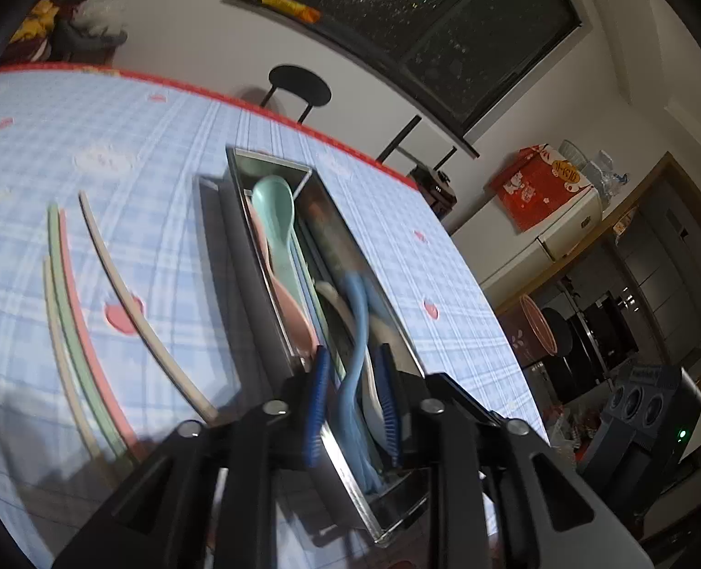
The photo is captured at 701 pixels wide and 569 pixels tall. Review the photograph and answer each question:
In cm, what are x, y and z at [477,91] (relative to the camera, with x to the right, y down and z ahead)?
(74.8, -114.4, 124.8)

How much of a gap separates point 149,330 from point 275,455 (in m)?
0.106

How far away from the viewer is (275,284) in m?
0.152

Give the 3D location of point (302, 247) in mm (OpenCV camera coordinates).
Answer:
(-42, -32, 243)

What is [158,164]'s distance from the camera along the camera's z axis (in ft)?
0.626

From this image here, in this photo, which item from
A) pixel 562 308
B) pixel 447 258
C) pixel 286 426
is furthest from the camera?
pixel 562 308

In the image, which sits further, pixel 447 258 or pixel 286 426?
pixel 447 258

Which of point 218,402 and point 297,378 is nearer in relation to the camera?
point 297,378

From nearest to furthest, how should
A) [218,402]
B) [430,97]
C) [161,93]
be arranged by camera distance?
[218,402], [161,93], [430,97]

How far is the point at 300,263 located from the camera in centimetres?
22.3

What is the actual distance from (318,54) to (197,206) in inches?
42.23

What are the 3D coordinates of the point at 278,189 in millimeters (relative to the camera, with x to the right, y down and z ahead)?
(-64, -84, 233)

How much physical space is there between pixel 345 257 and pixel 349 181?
0.723 ft

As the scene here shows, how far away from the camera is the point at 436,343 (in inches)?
11.05

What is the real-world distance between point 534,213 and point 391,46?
1.212 metres

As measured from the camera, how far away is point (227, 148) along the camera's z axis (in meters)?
0.194

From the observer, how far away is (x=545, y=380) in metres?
2.516

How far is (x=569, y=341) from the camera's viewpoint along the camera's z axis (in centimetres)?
91.6

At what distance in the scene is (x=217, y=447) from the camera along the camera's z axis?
63 millimetres

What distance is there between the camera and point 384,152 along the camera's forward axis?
1.345 metres

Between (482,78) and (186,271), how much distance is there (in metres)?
1.787

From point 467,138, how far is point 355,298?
1.713 metres

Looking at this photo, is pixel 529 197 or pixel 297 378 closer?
pixel 297 378
